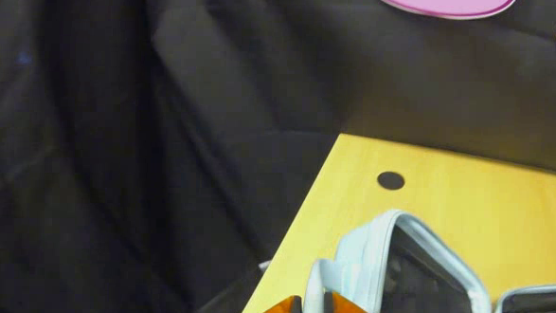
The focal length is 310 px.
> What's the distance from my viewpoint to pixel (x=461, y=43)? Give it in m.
around 0.451 metres
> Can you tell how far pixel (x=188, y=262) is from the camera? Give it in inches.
around 29.8 inches
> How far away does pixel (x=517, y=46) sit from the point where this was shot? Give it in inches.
around 15.6 inches
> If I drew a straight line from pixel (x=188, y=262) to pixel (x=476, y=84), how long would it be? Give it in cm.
around 84.6 centimetres
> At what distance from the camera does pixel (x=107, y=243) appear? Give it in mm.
around 530 millimetres
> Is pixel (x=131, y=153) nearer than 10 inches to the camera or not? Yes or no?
no
